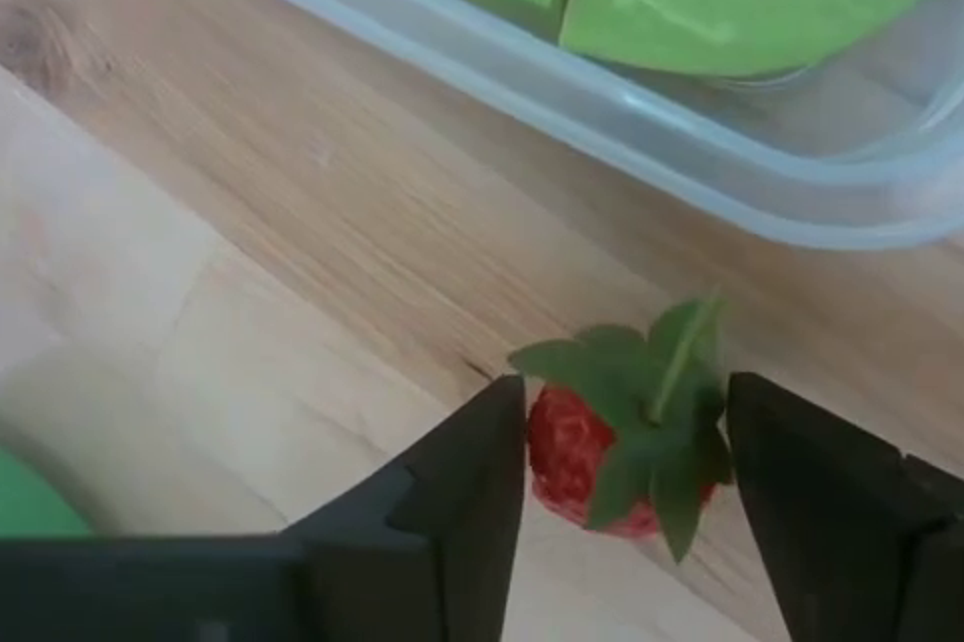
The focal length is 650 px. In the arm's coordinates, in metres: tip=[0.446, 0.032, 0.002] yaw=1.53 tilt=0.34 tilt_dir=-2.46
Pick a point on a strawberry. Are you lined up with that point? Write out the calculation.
Strawberry: at (629, 451)
Going straight down, the gripper lands at: (629, 396)
Gap right in the image ≈ 0.002 m
Gap up in the image ≈ -0.004 m
Image right, in the arm's axes = (cos(yaw), sin(yaw)) = (cos(1.53), sin(1.53)) = (0.041, 0.999)
Image up, in the arm's axes = (-sin(yaw), cos(yaw)) = (-0.999, 0.041)
Move = gap right × image right + gap up × image up = 0.002 × (0.041, 0.999) + (-0.004) × (-0.999, 0.041) = (0.004, 0.002) m
Goal = tip + move = (0.446, 0.032) + (0.004, 0.002) = (0.450, 0.034) m
Distance to move = √(0.004² + 0.002²) = 0.004 m
Lined up (within 0.02 m)? 0.004 < 0.02, so yes
